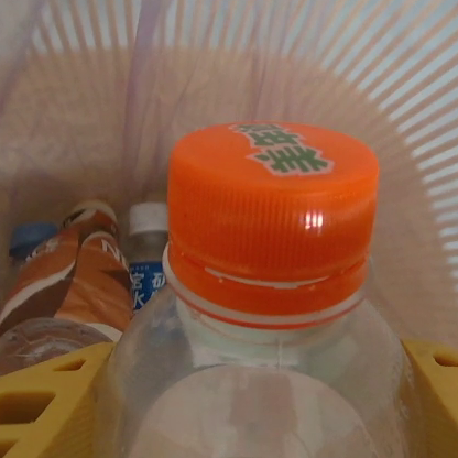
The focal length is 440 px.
[request] If someone behind the camera can't find the orange-capped bottle seen at (277, 369), should I say check to the right or left of the orange-brown labelled bottle seen at (69, 302)?
(A) right
(B) left
[reply] (A) right
[request] If paint floods the photo upward from the bottom, does the orange cap seen at (272, 200) stay clear of it longer than the orange-brown labelled bottle seen at (69, 302)?
(A) yes
(B) no
[reply] (A) yes
[request] If the orange-brown labelled bottle seen at (69, 302) were pushed sideways toward the image's middle, would it go right or left?
(A) right
(B) left
[reply] (A) right
[request] If you slide a sheet of paper up over the printed photo from its bottom edge, which of the orange cap seen at (272, 200) or the orange-brown labelled bottle seen at (69, 302) gets hidden first?
(A) the orange cap
(B) the orange-brown labelled bottle
[reply] (B) the orange-brown labelled bottle
